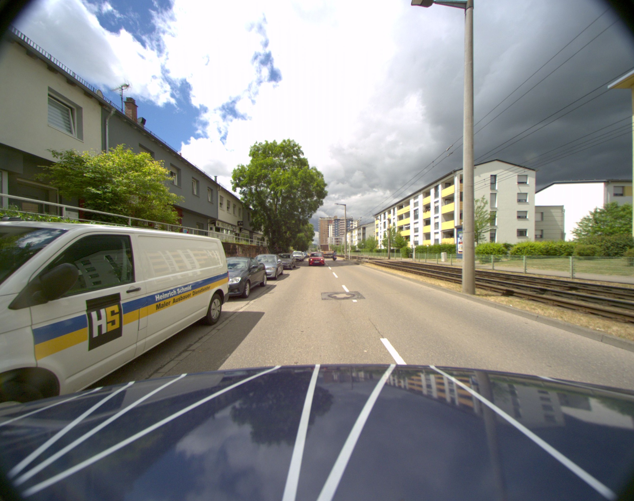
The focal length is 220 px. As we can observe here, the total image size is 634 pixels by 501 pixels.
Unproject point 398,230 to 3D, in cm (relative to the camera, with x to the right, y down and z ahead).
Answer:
(1911, -541, 5280)

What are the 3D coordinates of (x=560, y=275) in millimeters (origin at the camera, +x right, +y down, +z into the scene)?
(14461, 1329, 13282)

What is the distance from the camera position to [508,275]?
14295mm

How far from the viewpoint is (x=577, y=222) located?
109ft

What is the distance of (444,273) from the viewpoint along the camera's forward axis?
54.0 feet

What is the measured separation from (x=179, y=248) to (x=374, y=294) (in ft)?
22.4

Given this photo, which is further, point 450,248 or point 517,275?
point 450,248

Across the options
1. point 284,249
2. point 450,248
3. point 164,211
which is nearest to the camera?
point 164,211

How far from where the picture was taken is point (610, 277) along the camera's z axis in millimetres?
11549

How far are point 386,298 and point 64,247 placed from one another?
759 cm

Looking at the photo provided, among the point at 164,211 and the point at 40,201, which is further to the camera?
the point at 40,201

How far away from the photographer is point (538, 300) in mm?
7863

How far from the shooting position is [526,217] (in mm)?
33971

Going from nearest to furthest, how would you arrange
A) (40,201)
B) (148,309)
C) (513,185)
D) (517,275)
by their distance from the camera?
(148,309)
(40,201)
(517,275)
(513,185)

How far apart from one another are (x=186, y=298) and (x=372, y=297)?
593 cm

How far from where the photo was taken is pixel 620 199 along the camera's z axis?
30.4 metres

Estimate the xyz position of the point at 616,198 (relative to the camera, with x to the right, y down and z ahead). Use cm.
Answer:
(4074, -741, 3040)

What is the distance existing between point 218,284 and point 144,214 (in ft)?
13.6

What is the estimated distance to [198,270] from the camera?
4293 millimetres

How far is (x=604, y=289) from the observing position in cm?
940

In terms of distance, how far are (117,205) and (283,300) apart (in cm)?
570

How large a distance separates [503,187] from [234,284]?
41992 millimetres
